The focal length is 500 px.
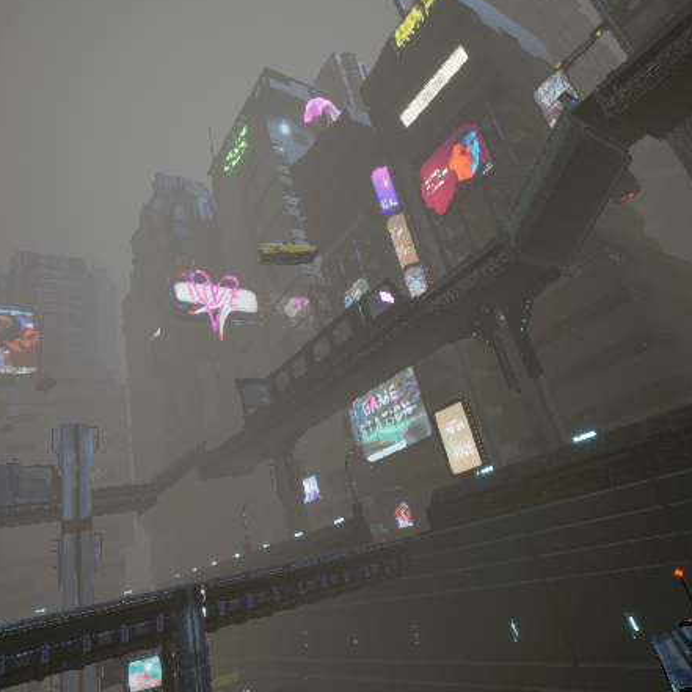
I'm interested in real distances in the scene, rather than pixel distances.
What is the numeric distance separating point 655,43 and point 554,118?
2587cm

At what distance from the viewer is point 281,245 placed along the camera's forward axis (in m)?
35.3

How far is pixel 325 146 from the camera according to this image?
5653 centimetres

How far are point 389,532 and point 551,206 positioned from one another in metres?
31.5

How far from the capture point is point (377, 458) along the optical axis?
152 ft

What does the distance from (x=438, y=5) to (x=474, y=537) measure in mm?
43589

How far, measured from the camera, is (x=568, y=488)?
22.1 meters

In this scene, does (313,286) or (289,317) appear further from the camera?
(289,317)

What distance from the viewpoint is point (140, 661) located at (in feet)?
84.0

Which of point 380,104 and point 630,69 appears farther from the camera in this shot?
point 380,104

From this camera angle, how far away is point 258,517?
77493 millimetres

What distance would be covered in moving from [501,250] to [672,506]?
44.0ft

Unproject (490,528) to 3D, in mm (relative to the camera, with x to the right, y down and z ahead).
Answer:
(6789, 8637, 24398)

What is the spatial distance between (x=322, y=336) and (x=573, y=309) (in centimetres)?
1717

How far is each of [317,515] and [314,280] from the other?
101 ft

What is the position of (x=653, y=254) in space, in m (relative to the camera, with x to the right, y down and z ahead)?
(21.79, -6.52, 36.94)

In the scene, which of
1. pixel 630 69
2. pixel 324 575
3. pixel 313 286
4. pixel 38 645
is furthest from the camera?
pixel 313 286

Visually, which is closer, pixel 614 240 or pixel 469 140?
pixel 614 240

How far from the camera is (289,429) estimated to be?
4497 cm

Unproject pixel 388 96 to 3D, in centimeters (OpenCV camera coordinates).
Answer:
(395, -2411, 4844)

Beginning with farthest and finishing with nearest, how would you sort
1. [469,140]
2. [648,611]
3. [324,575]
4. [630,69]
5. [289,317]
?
1. [289,317]
2. [469,140]
3. [324,575]
4. [630,69]
5. [648,611]

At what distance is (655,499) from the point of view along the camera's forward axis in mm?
19016

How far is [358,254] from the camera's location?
48842 millimetres
